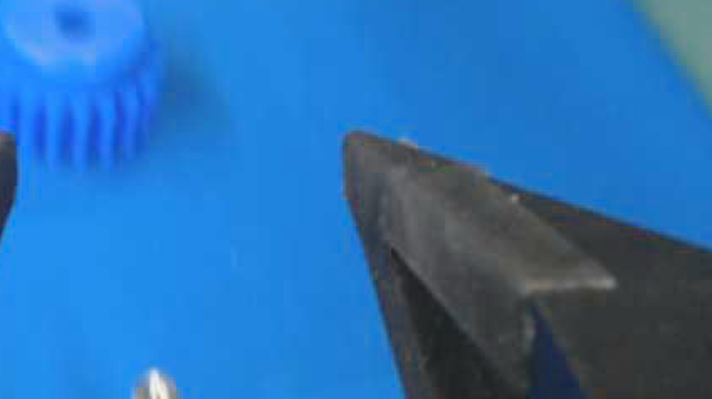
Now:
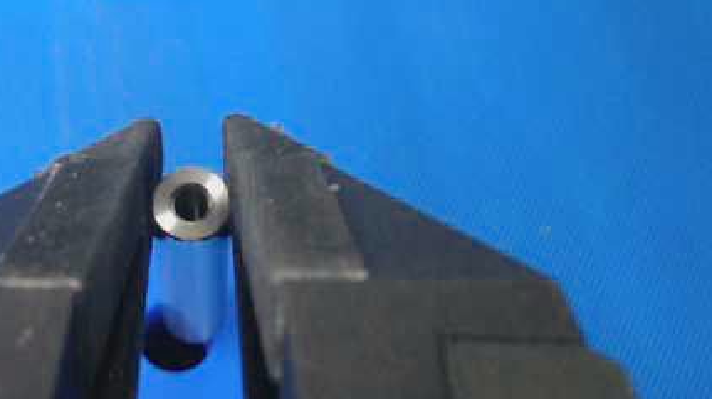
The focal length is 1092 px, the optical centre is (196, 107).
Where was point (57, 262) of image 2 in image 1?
on the gripper
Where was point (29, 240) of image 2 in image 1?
on the gripper
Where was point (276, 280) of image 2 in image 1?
on the gripper
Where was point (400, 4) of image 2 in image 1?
out of view
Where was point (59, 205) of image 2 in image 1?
on the gripper
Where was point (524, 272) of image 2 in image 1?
on the gripper
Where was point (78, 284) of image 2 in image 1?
on the gripper
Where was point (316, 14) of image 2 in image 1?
out of view
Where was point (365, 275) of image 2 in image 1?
on the gripper
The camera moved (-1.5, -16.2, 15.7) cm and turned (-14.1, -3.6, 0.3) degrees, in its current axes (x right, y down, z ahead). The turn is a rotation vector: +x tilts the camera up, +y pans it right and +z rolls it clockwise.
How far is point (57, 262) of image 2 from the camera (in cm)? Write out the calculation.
Same point in image 1: it moves with the camera, so can't triangulate
Depth by eye ≈ 9.9 cm
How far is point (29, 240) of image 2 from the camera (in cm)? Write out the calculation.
Same point in image 1: it moves with the camera, so can't triangulate
Depth by eye ≈ 10.5 cm
